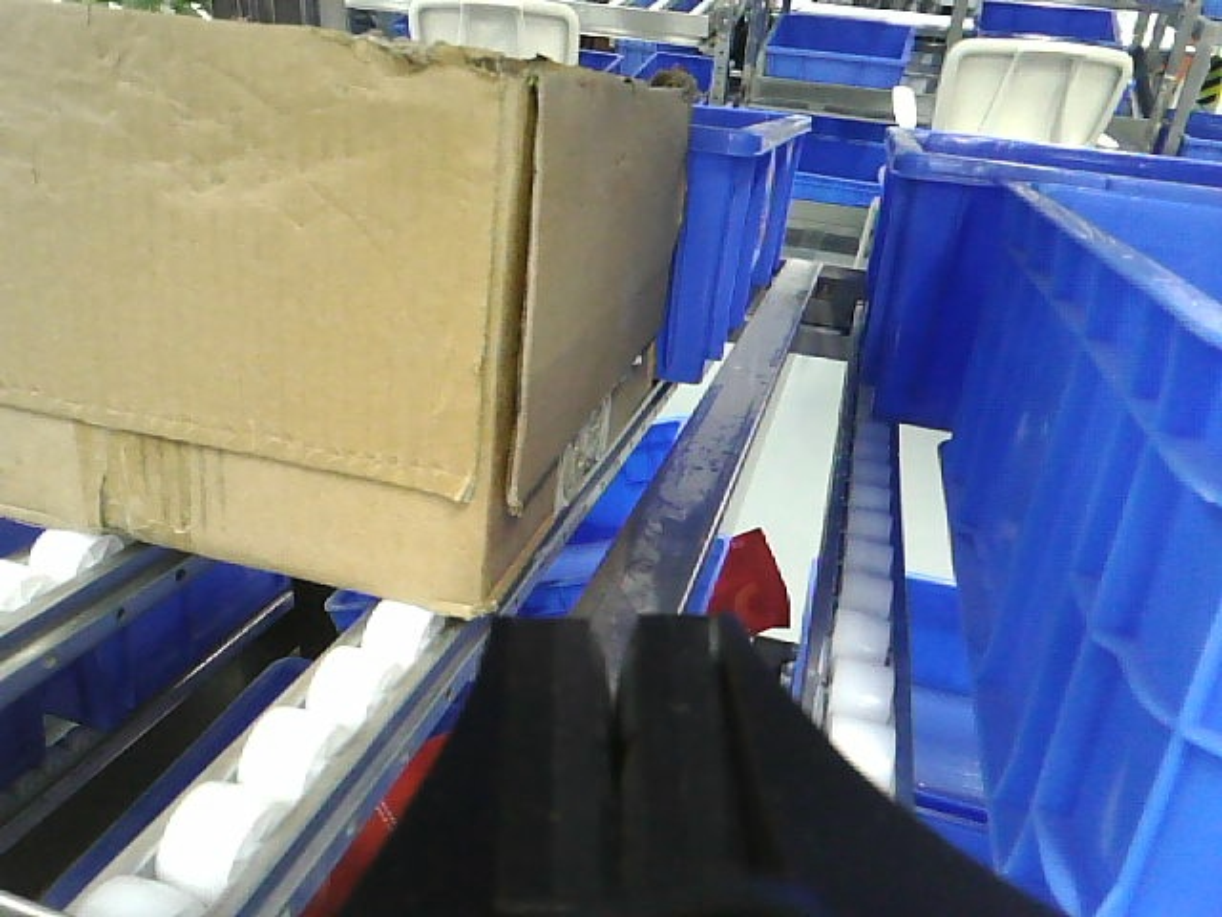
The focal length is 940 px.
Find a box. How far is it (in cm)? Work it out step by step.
Position in the image: (325, 310)
Opposite edges: (280, 570), (350, 36)
Span in pixels = sqrt((350 - 280)**2 + (570 - 36)**2) = 539 px
True span ~ 19.4 cm
Distance from the camera = focal length * true span / span in pixels = 940 * 19.4 / 539 = 33.8 cm
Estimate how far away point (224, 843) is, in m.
0.26
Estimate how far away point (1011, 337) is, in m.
0.43
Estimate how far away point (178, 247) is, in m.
0.32
